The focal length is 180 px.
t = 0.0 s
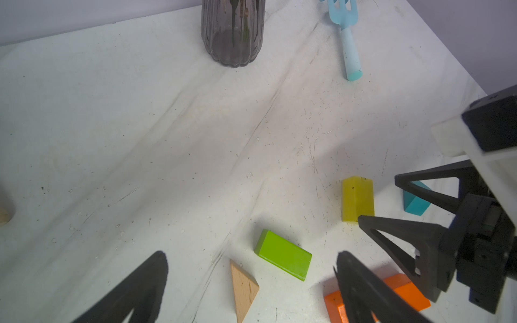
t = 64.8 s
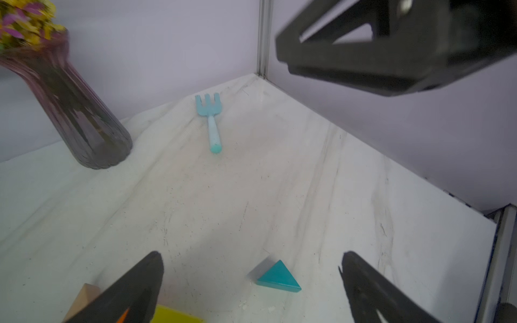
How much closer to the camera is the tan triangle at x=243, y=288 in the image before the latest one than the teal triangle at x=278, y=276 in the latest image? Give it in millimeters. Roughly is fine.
51

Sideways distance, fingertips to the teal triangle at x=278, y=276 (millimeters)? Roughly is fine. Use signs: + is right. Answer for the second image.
+34

